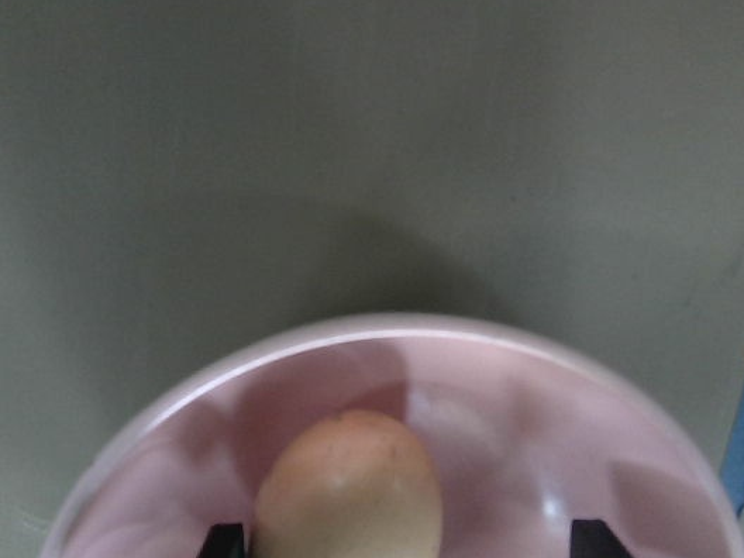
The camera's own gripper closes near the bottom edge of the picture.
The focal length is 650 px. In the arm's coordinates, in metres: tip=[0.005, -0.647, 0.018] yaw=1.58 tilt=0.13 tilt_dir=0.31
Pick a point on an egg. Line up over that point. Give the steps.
Egg: at (344, 540)
Going straight down, the gripper lands at: (403, 547)
Offset right in the image ~ -0.015 m
Offset up in the image ~ 0.017 m
Image right, in the arm's axes = (cos(yaw), sin(yaw)) = (cos(1.58), sin(1.58)) = (-0.009, 1.000)
Image up, in the arm's axes = (-sin(yaw), cos(yaw)) = (-1.000, -0.009)
Move = offset right * image right + offset up * image up = -0.015 * (-0.009, 1.000) + 0.017 * (-1.000, -0.009) = (-0.017, -0.015) m
New position = tip + move = (0.005, -0.647) + (-0.017, -0.015) = (-0.012, -0.662) m
Distance to move = sqrt((-0.017)**2 + (-0.015)**2) = 0.023 m
Already lined up (within 0.02 m)? 0.023 >= 0.02, so no
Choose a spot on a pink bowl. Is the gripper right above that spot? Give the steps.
Pink bowl: at (541, 441)
Going straight down, the gripper lands at: (403, 547)
Offset right in the image ~ 0.034 m
Offset up in the image ~ 0.025 m
Image right, in the arm's axes = (cos(yaw), sin(yaw)) = (cos(1.58), sin(1.58)) = (-0.009, 1.000)
Image up, in the arm's axes = (-sin(yaw), cos(yaw)) = (-1.000, -0.009)
Move = offset right * image right + offset up * image up = 0.034 * (-0.009, 1.000) + 0.025 * (-1.000, -0.009) = (-0.025, 0.034) m
New position = tip + move = (0.005, -0.647) + (-0.025, 0.034) = (-0.020, -0.613) m
Distance to move = sqrt((-0.025)**2 + 0.034**2) = 0.042 m
Lined up (within 0.02 m)? 0.042 >= 0.02, so no
